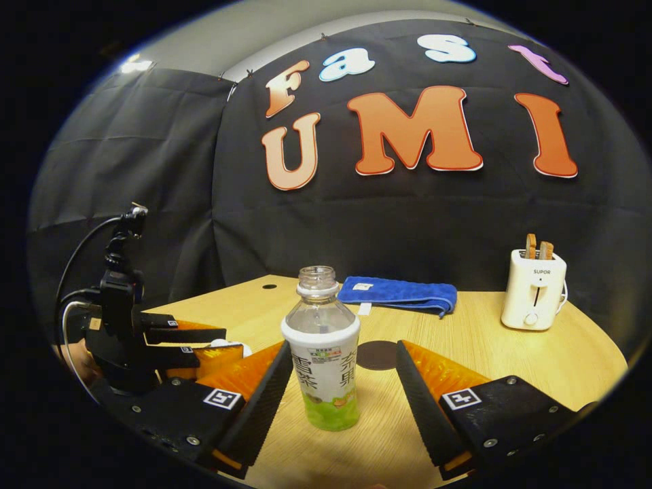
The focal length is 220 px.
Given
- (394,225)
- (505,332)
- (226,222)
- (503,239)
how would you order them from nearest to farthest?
1. (505,332)
2. (503,239)
3. (394,225)
4. (226,222)

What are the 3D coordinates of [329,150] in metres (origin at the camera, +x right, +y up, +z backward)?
(0.006, 0.307, -0.575)

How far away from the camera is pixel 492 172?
0.357 meters

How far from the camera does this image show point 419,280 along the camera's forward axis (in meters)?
0.527

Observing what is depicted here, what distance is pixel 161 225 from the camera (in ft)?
2.386

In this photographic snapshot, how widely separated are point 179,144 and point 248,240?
566mm

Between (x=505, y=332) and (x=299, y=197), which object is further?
(x=299, y=197)

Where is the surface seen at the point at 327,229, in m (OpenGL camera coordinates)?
(0.005, 0.048, -0.635)

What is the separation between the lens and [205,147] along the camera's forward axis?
2.558ft

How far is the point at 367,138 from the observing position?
1.654ft

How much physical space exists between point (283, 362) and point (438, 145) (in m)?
0.537

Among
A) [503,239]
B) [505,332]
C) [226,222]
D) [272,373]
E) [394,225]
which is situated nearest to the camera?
[272,373]

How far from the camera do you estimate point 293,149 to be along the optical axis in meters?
0.642

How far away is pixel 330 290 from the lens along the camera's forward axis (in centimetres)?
12.6

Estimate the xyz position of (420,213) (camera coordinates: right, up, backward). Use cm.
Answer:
(22.5, 8.6, -48.6)

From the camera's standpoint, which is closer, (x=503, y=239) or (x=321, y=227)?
(x=503, y=239)

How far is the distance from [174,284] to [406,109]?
3.636ft

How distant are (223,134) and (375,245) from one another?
3.007ft

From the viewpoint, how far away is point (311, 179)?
62.6 cm

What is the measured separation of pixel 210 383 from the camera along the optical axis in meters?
0.080

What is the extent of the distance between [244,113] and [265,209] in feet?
1.780

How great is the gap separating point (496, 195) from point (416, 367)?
0.469 metres

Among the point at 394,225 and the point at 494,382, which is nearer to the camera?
the point at 494,382
